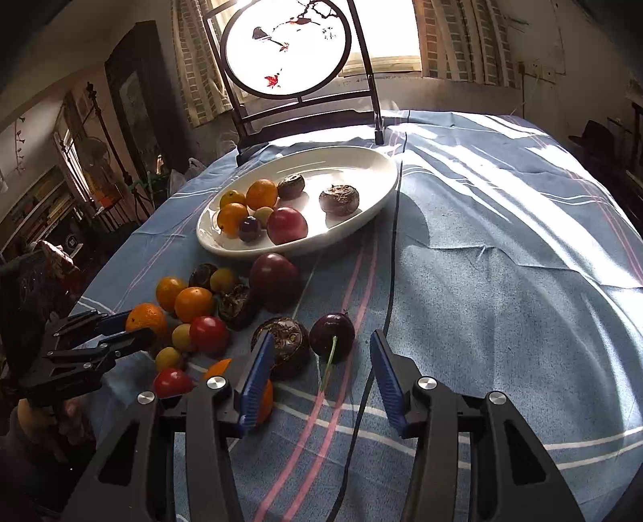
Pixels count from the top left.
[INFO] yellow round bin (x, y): Not visible
[INFO] estimated depth of the mandarin at pixel (146, 318): 17.2 cm
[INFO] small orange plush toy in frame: No
